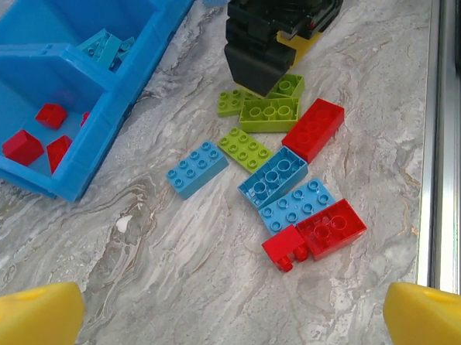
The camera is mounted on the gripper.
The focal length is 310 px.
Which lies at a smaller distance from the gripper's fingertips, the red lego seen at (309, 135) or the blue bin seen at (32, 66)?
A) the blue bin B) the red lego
B
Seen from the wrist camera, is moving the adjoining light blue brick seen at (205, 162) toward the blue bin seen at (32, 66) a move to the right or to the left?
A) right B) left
B
